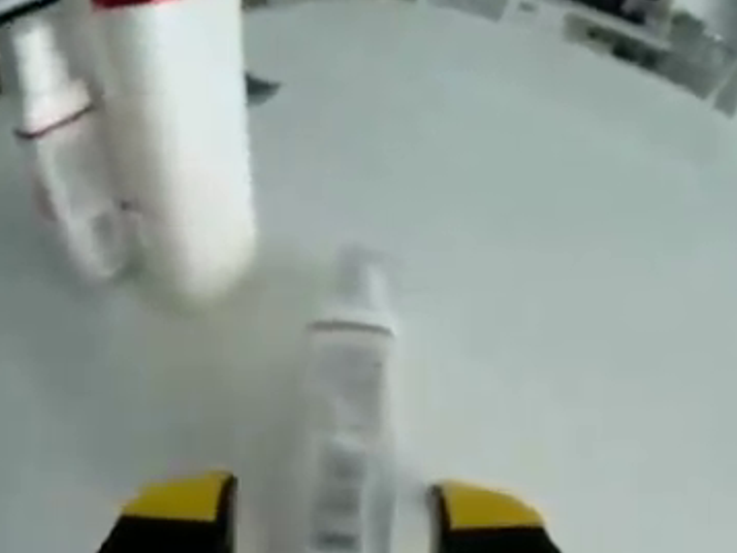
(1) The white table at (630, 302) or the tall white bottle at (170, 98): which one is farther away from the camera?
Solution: the white table
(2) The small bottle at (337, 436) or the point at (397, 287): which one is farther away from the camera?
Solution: the point at (397, 287)
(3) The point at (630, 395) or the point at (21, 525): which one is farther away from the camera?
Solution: the point at (630, 395)
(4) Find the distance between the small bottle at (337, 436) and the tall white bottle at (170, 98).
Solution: roughly 102 millimeters
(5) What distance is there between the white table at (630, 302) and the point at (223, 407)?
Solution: roughly 194 millimeters
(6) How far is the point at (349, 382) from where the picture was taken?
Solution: roughly 117 millimeters
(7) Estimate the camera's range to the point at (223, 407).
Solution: roughly 137 millimeters
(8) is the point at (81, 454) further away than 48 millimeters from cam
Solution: yes
